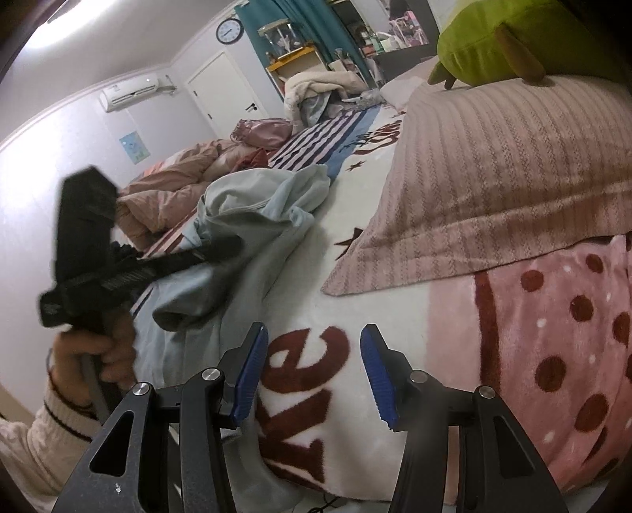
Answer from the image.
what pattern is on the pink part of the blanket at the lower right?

brown polka dots

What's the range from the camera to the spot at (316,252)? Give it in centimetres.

25.8 cm.

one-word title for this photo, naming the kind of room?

Bedroom

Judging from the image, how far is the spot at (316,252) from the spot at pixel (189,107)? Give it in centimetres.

Roughly 396.1 cm.

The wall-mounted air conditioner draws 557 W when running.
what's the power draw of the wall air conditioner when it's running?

The air conditioner draws 557 W when running.

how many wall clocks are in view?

one

